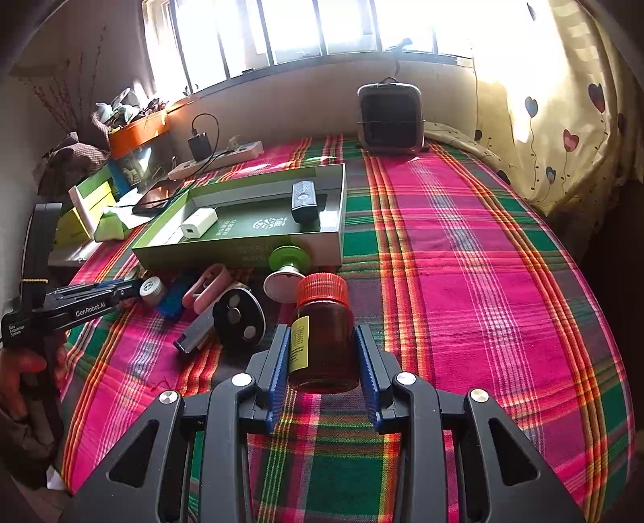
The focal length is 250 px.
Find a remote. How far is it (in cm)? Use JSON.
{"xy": [302, 202], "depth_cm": 25.1}
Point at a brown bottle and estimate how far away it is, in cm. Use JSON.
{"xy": [323, 364], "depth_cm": 9.4}
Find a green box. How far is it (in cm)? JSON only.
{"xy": [256, 222], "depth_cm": 28.0}
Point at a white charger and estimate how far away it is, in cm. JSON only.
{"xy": [204, 217], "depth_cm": 28.1}
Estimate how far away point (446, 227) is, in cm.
22.6
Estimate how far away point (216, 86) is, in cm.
51.9
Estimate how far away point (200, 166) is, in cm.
51.0
